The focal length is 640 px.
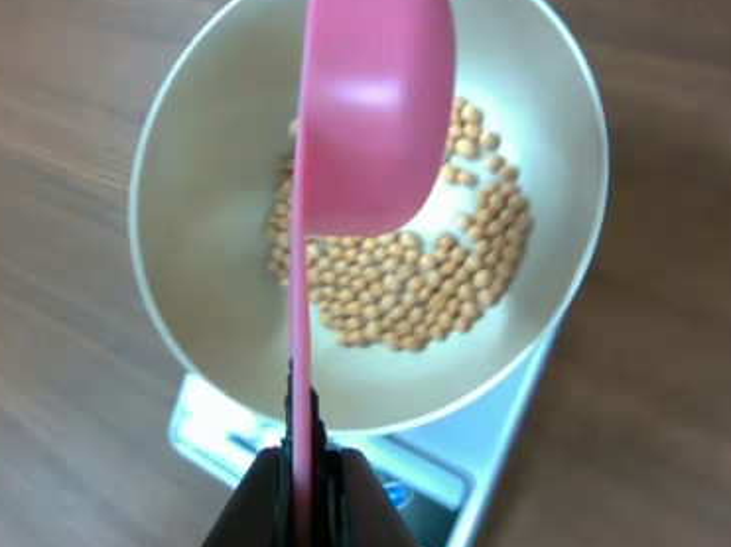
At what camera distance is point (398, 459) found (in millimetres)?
274

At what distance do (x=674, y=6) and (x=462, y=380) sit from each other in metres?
0.19

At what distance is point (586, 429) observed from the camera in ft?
0.88

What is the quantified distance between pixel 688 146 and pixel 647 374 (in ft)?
0.31

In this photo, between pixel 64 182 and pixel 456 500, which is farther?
pixel 64 182

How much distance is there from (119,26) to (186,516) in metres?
0.30

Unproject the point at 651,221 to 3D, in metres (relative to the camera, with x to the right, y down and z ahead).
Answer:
(0.116, -0.022, 0.270)

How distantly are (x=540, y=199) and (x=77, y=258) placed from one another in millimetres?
280

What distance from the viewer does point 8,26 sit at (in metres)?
0.43

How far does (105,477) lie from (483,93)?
0.937ft

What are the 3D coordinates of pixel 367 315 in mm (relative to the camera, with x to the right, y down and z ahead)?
(0, 17, 260)

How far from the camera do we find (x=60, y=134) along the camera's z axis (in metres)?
0.40

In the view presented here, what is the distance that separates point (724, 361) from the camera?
10.06 inches

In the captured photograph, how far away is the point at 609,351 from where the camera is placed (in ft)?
0.89

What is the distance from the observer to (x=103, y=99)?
15.36 inches

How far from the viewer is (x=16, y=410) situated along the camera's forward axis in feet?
1.26

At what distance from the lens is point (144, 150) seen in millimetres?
240

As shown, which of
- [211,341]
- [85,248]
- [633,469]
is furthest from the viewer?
[85,248]

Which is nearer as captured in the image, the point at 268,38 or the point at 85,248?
the point at 268,38

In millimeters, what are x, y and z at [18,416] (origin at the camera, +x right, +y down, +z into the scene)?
(-215, 89, 383)

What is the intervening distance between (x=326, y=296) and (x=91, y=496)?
0.20 metres

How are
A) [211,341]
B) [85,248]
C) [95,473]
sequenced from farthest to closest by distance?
1. [85,248]
2. [95,473]
3. [211,341]
